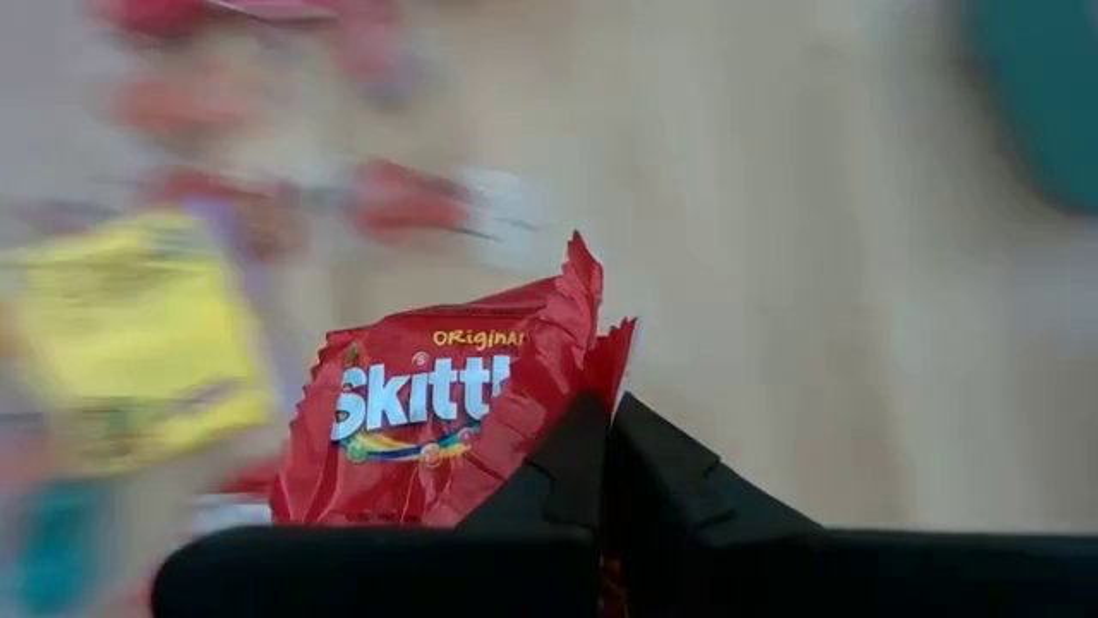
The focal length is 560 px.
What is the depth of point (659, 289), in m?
0.202
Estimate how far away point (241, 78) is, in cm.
20.2
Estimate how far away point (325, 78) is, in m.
0.204
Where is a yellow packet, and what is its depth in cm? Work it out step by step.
Location: (134, 318)
Endpoints: (102, 227), (177, 452)
Size in the image = sqrt((177 - 102)**2 + (452 - 227)**2) = 237 px
Actual size ~ 7.9 cm
Depth = focal length * actual size / size in the image = 560 * 7.9 / 237 = 18.7 cm
